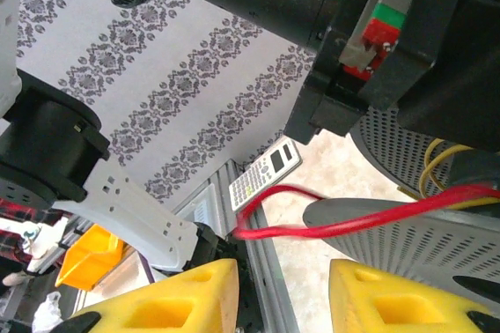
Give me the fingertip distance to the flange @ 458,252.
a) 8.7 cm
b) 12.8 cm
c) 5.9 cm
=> c) 5.9 cm
